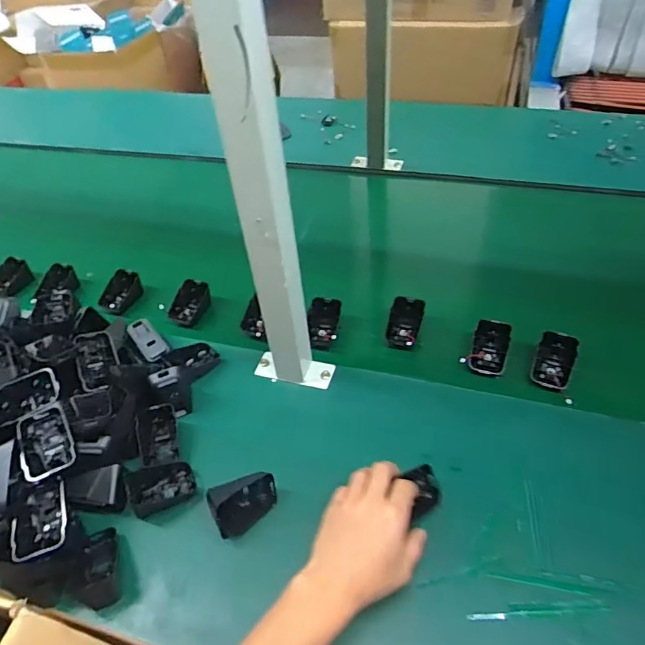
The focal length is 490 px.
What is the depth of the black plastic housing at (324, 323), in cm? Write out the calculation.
Edge pixels: (325, 298), (319, 349)
Real size ≈ 7.4 cm
Size in pixels = sqrt((325 - 319)^2 + (349 - 298)^2) = 51 px
Depth = focal length * real size / size in pixels = 490 * 7.4 / 51 = 71.1 cm
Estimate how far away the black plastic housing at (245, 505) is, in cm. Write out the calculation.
Edge pixels: (211, 514), (276, 491)
Real size ≈ 7.3 cm
Size in pixels = sqrt((276 - 211)^2 + (514 - 491)^2) = 69 px
Depth = focal length * real size / size in pixels = 490 * 7.3 / 69 = 51.8 cm
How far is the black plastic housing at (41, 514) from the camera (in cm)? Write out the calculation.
Edge pixels: (38, 482), (38, 558)
Real size ≈ 7.2 cm
Size in pixels = 558 - 482 = 76 px
Depth = focal length * real size / size in pixels = 490 * 7.2 / 76 = 46.4 cm
